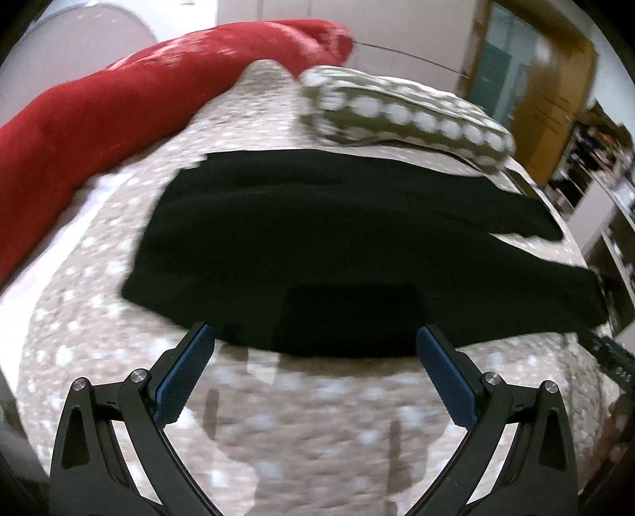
**Question:** Estimate how far from the lens point (467, 123) is.
**Answer:** 31.0 cm

**Question:** I'm trying to tell which is farther from the camera, point (387, 74) or point (327, 129).
**Answer:** Point (387, 74)

**Question:** Roughly how far is point (387, 74) from point (366, 236) in the actual scene?
**Answer:** 206.6 cm

**Question:** Point (445, 179) vs point (366, 236): how much deeper into the scene is the first?
**Answer:** 10.8 cm

**Question:** From the camera, how far is point (201, 68)?
**Answer:** 29.6 cm

**Question:** Does point (152, 301) fall at a range of less than 8 cm from the camera? Yes or no?
**Answer:** No

